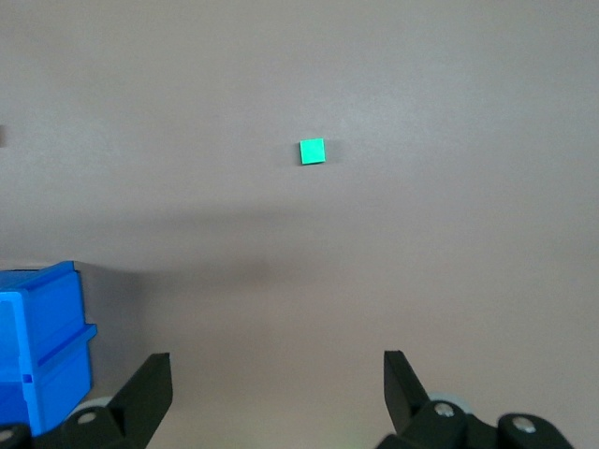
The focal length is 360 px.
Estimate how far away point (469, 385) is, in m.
0.642
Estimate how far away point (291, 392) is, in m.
0.654
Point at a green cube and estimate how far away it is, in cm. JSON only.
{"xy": [313, 151], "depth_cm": 54.4}
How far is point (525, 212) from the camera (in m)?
0.583
